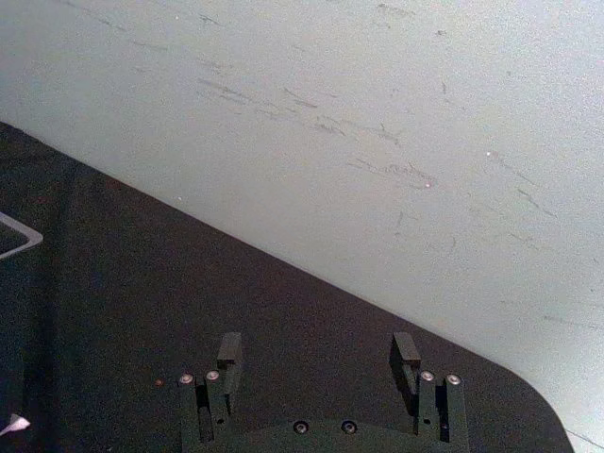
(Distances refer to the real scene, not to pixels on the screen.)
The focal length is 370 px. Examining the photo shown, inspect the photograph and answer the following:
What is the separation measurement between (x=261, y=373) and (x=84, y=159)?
0.381 metres

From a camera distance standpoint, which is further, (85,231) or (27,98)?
(27,98)

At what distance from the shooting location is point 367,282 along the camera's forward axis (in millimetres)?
440

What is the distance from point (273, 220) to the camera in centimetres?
44.6

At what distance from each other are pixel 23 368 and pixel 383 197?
338mm

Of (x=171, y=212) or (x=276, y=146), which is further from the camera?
(x=171, y=212)

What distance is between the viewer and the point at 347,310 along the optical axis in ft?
1.345

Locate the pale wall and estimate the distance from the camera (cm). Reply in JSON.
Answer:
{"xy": [377, 113], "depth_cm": 37.1}

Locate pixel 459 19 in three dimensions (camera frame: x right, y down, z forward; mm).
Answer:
(141, -183, 324)

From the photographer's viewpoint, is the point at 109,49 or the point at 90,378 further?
the point at 109,49

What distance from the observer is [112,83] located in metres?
0.441

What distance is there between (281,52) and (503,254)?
310mm

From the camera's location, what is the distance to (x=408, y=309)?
438 mm

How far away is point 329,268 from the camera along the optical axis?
1.468 feet

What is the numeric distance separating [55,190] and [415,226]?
0.397 metres

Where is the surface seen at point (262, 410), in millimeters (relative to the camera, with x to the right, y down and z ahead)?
(-28, 139, 280)

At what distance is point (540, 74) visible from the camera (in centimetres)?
32.2

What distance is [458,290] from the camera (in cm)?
41.3
